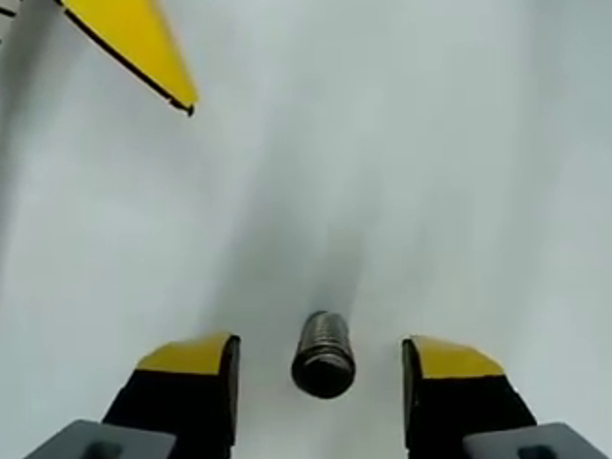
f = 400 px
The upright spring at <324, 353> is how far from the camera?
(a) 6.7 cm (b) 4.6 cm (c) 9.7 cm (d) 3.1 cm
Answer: c
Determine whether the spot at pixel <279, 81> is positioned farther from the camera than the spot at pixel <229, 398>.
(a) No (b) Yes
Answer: b
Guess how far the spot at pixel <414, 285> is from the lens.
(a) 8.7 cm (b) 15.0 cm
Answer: b
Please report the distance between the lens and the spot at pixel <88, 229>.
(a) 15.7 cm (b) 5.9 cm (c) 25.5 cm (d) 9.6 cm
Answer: a
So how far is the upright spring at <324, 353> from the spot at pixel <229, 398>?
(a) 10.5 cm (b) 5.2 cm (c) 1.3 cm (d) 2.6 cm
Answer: d
